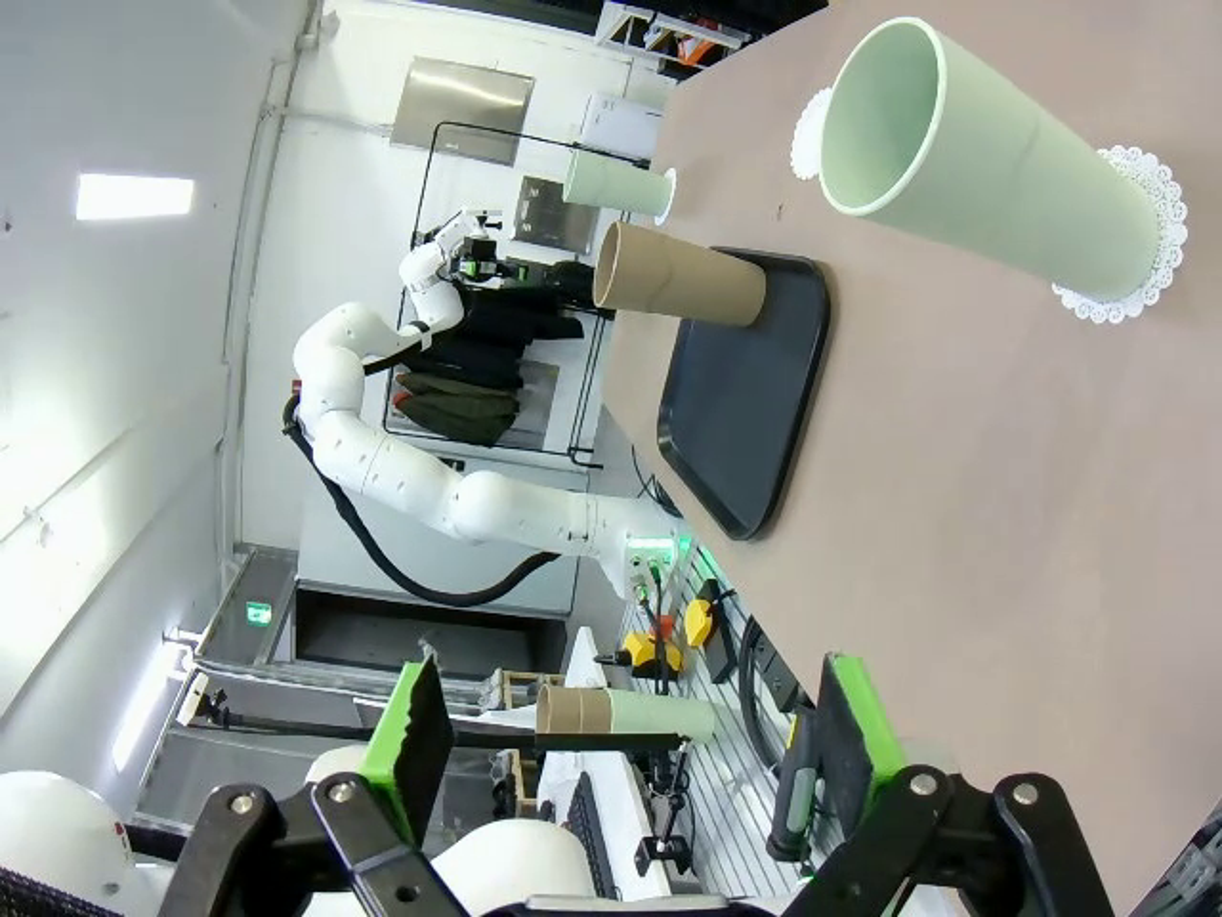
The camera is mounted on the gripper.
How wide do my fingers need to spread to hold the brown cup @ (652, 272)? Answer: 7.0 cm
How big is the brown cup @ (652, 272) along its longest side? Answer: 16.8 cm
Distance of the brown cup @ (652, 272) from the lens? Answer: 62.0 cm
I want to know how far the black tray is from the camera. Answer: 69.7 cm
